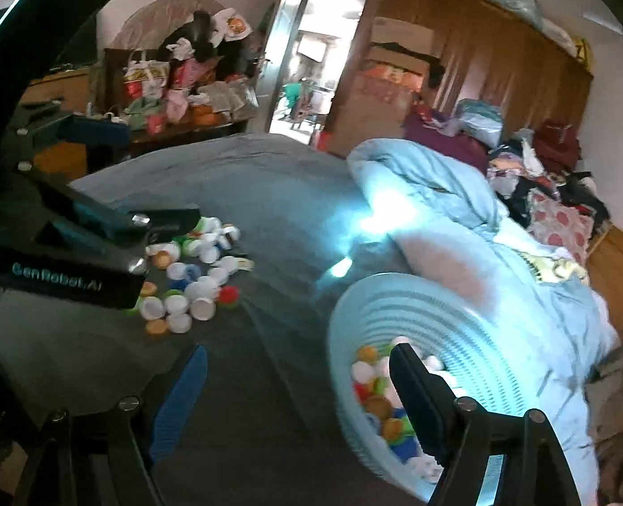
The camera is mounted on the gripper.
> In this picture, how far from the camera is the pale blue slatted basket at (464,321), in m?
About 0.419m from the camera.
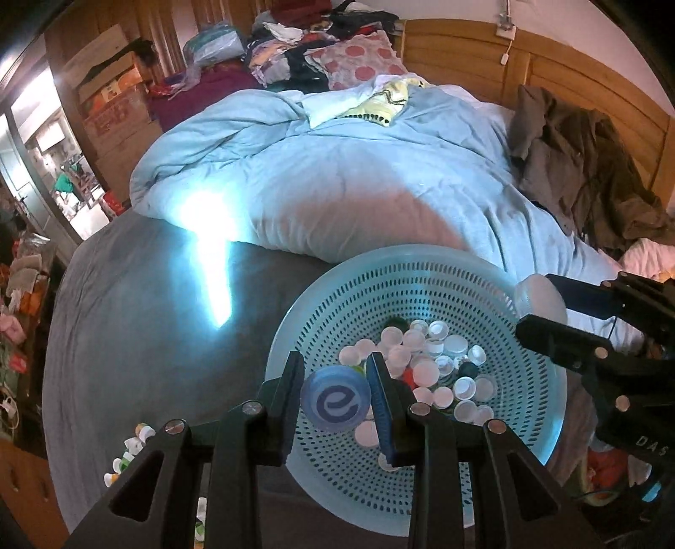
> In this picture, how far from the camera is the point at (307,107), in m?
About 0.731m from the camera.
